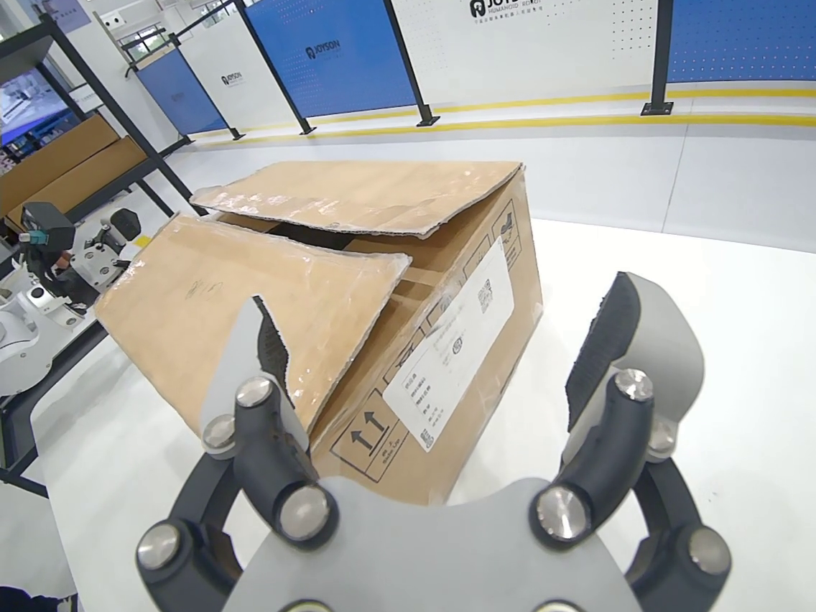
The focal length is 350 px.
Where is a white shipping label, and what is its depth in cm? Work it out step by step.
Location: (435, 376)
Edge pixels: (404, 424), (505, 261)
Size in pixels = √((505 − 404)² + (424 − 261)²) = 192 px
True size ≈ 11.9 cm
Depth = focal length × true size / size in pixels = 350 × 11.9 / 192 = 21.7 cm
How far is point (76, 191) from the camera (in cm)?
69.2
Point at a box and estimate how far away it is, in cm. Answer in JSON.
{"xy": [397, 278], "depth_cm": 16.3}
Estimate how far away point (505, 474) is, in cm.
26.2
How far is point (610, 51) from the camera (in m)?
1.737
